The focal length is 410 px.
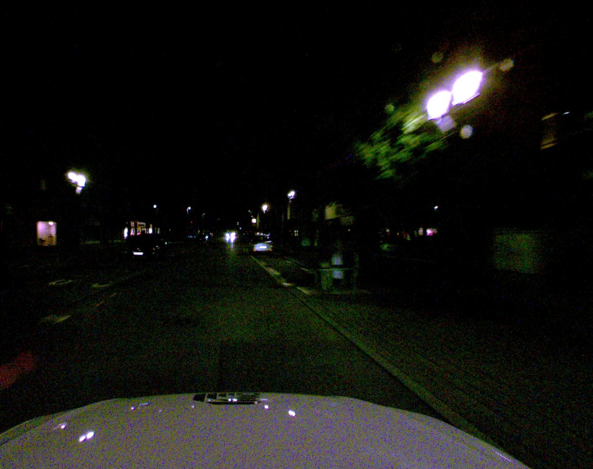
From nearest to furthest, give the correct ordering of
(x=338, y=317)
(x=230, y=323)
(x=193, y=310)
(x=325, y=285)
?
1. (x=230, y=323)
2. (x=338, y=317)
3. (x=193, y=310)
4. (x=325, y=285)

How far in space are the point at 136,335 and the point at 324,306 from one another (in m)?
4.28

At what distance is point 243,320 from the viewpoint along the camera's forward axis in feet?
24.7

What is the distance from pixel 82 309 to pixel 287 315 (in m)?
4.51

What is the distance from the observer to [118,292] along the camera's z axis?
11095 millimetres

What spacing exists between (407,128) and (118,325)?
784cm

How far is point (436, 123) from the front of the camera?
9.84m

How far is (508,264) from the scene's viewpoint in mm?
11164

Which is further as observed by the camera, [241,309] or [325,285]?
[325,285]

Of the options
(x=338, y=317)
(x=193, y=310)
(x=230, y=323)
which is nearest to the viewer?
(x=230, y=323)

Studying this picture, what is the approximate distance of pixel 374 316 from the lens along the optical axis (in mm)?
7870

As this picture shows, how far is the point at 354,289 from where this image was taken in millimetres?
11165

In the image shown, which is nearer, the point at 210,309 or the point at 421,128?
the point at 210,309

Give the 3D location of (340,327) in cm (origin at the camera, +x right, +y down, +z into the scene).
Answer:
(71, 152, 712)

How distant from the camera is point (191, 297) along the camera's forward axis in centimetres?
1029

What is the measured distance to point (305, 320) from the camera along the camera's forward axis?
7.70 meters

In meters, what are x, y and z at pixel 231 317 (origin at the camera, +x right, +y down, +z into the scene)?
(-1.22, 1.56, 7.70)

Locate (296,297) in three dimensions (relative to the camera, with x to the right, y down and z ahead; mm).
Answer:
(-9, 1569, 10593)

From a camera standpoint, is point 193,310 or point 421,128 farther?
point 421,128

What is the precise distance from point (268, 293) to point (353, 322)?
13.9ft

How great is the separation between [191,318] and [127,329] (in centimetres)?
141

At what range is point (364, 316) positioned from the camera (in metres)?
7.93

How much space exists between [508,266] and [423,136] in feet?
13.6
